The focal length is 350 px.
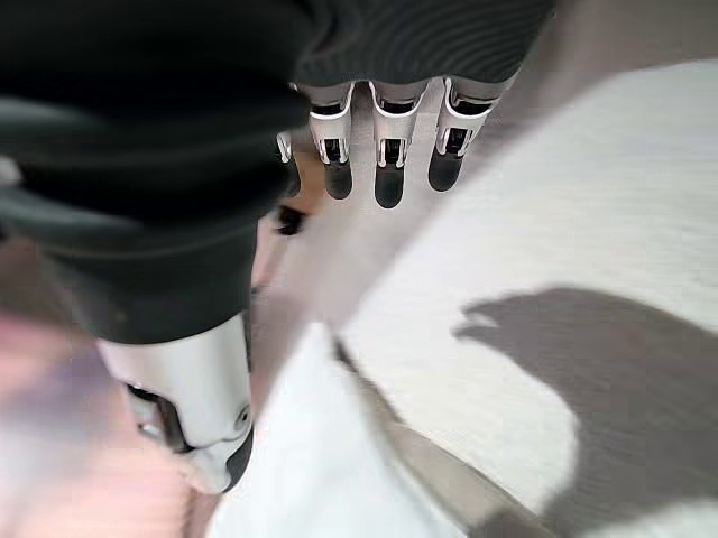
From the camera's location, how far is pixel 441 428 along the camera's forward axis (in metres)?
0.182

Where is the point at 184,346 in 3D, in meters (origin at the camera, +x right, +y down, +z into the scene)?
(-0.029, 0.011, 0.066)

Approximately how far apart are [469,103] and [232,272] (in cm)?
11.0

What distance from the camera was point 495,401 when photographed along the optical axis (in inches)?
6.37

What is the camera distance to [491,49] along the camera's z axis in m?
0.073

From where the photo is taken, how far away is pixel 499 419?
157mm

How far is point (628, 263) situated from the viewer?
5.29 inches

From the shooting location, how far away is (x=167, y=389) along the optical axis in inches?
2.74

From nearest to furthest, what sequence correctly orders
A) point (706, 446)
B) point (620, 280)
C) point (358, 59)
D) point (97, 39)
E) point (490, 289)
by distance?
point (97, 39) → point (358, 59) → point (706, 446) → point (620, 280) → point (490, 289)

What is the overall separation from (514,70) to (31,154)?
0.094 metres

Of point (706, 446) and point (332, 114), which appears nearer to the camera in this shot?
point (706, 446)

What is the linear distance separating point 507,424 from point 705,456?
0.208 ft

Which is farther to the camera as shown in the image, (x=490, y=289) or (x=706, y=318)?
(x=490, y=289)

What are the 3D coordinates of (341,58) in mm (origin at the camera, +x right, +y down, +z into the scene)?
(0, -43, 67)

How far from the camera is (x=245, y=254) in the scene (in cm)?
6.4

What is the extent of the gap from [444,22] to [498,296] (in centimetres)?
14.1

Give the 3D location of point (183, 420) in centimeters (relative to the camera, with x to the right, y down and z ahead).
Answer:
(-3.3, 2.8, 7.5)

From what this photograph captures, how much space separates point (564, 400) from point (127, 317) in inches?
5.91

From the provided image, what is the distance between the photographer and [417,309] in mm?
229

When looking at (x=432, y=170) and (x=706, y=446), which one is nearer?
(x=706, y=446)

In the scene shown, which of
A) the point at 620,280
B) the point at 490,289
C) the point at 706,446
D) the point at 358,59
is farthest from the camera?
the point at 490,289

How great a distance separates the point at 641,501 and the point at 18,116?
17.2cm

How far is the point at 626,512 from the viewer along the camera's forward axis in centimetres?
11.2
